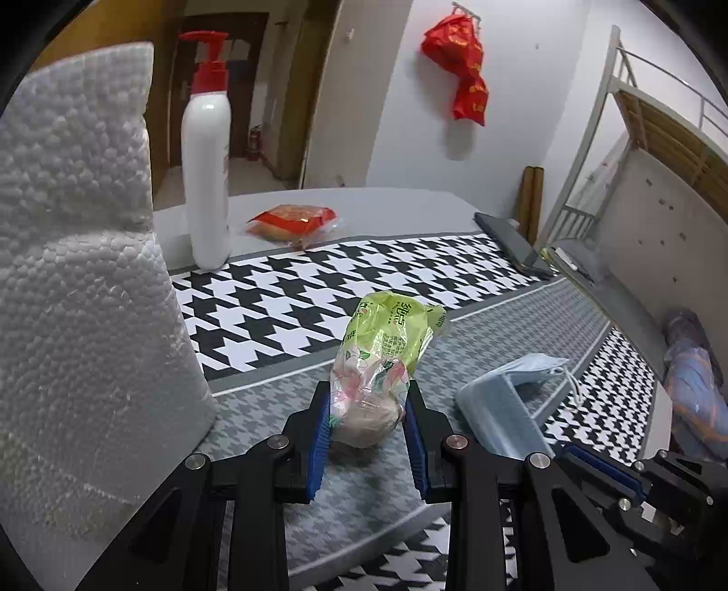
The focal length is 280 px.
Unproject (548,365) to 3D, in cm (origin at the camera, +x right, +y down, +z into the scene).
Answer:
(13.0, 3.4, 16.7)

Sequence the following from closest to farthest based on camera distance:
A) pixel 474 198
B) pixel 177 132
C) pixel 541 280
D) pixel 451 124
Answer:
pixel 541 280 → pixel 451 124 → pixel 474 198 → pixel 177 132

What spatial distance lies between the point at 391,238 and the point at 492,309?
0.138 meters

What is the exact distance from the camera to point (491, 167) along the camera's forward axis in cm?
151.5

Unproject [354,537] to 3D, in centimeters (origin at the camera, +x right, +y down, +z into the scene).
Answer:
(-0.5, 10.4, 10.2)

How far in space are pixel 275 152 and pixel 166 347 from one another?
2956mm

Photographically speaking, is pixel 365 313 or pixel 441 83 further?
pixel 441 83

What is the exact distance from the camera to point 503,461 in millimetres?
68

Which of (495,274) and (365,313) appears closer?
(365,313)

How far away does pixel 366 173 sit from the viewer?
1.219m

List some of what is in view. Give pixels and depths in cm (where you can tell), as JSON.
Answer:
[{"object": "tall white embossed paper roll", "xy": [82, 272]}, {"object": "grey houndstooth cloth", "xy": [255, 409], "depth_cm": 14.0}, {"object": "red snack packet", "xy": [291, 220], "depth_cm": 25.3}, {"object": "mask", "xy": [501, 409], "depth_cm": 13.2}]

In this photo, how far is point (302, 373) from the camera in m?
0.165

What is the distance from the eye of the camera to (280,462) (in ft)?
0.235

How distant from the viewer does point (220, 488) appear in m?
0.061

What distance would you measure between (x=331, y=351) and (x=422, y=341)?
2.91 inches

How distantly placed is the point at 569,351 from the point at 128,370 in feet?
1.100

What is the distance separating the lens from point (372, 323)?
0.125 metres

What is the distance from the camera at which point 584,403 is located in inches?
7.42
